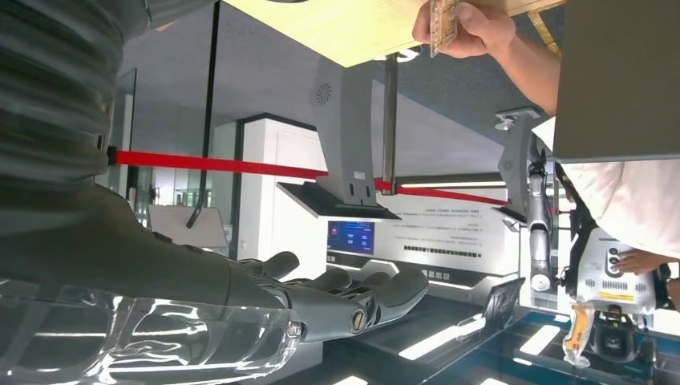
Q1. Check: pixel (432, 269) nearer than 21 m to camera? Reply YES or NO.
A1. YES

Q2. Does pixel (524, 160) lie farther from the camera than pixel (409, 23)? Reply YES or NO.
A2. YES

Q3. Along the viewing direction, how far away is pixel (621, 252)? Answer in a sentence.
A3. In this image, the depth of pixel (621, 252) is roughly 1.66 m.

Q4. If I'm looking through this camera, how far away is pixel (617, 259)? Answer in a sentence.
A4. Along the camera's viewing axis, pixel (617, 259) is 1.67 m out.

